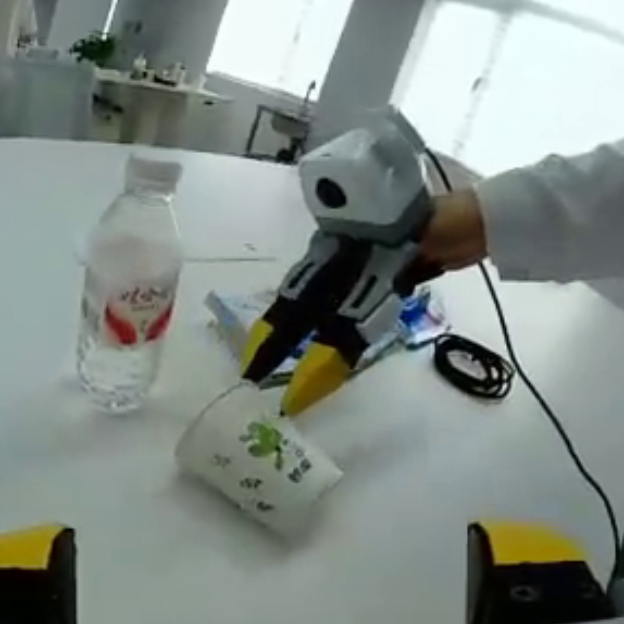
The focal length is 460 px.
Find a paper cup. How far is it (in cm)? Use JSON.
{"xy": [242, 448], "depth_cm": 25.5}
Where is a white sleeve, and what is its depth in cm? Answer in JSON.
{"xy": [622, 216], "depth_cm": 24.6}
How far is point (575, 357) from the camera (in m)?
0.73
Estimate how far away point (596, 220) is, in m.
0.26
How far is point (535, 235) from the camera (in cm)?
28.6
